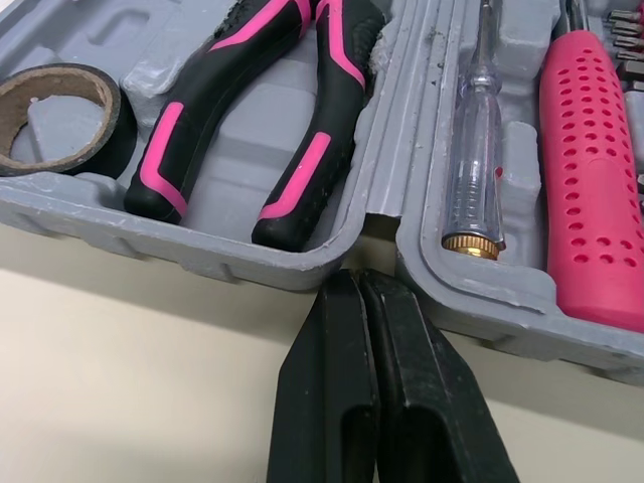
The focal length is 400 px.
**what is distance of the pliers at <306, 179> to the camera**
Around 90 millimeters.

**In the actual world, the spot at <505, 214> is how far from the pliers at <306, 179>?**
Just about 54 millimeters.

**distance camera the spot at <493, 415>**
About 88 millimeters.

